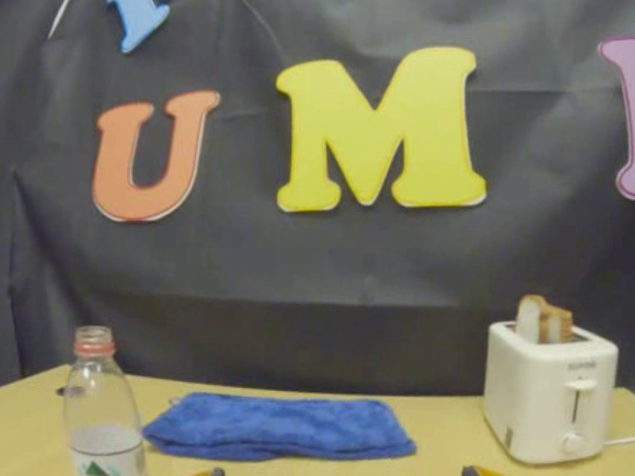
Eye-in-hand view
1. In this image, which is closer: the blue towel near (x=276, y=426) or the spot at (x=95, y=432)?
The spot at (x=95, y=432) is closer to the camera.
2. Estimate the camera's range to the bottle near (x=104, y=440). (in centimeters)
That's 27.6 centimeters.
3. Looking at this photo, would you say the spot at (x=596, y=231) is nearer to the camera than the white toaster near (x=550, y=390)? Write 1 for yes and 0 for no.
0
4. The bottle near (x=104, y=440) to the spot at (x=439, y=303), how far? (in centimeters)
Roughly 54.2 centimeters in a straight line.
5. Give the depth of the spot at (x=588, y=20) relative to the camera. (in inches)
About 24.8 inches from the camera.
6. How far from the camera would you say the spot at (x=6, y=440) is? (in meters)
About 0.490 meters from the camera.
